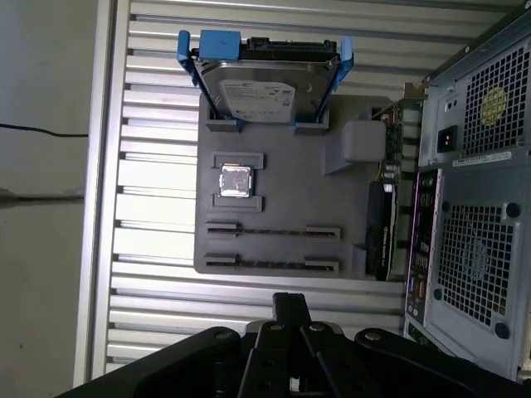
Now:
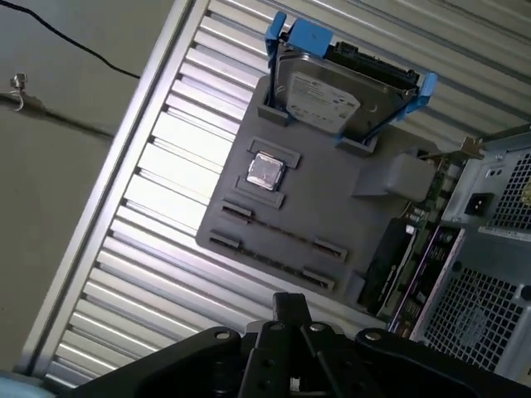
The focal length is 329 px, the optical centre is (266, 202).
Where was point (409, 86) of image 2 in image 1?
[330, 56]
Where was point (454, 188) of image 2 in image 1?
[420, 132]
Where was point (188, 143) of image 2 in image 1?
[156, 180]
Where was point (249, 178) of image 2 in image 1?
[223, 193]
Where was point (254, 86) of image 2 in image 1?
[197, 105]
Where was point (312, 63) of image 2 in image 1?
[232, 67]
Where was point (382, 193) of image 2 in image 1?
[346, 164]
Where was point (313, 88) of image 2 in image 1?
[245, 89]
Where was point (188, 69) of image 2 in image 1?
[131, 111]
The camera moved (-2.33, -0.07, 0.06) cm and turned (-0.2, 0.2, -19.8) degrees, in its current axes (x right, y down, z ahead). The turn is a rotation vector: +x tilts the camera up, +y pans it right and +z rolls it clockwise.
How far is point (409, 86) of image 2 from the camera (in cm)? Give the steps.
Same point in image 1: (330, 56)
Lens distortion: small
Without the rotation = (330, 56) rotated by (0.2, -0.2, 19.8) degrees = (375, 85)
Shift in x = 375 − 409 = -34 px
Pixels from centre = 375 − 266 = 109 px
Depth = (focal length × move right − pixels from centre × move ahead) / shift = (329 × (-2.33) − 109 × 0.06) / (-34) = (-766.57 − 6.54) / (-34) = -773.11 / (-34) = 22.7 cm
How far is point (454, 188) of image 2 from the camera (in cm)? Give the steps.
Same point in image 1: (420, 132)
Lens distortion: small
Without the rotation = (420, 132) rotated by (0.2, -0.2, 19.8) degrees = (433, 187)
Shift in x = 433 − 454 = -21 px
Pixels from centre = 433 − 266 = 167 px
Depth = (focal length × move right − pixels from centre × move ahead) / shift = (329 × (-2.33) − 167 × 0.06) / (-21) = (-766.57 − 10.02) / (-21) = -776.59 / (-21) = 37.0 cm
